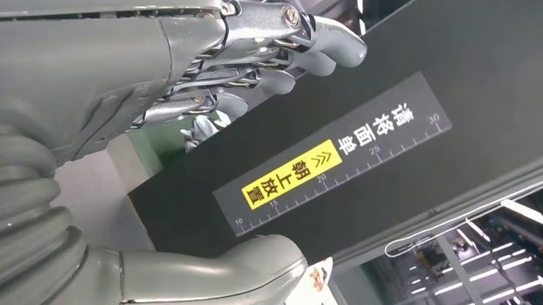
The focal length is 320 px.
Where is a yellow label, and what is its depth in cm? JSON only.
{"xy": [319, 159], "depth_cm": 27.9}
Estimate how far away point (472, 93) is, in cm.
23.7
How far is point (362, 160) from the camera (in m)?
0.27
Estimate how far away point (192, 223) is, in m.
0.33
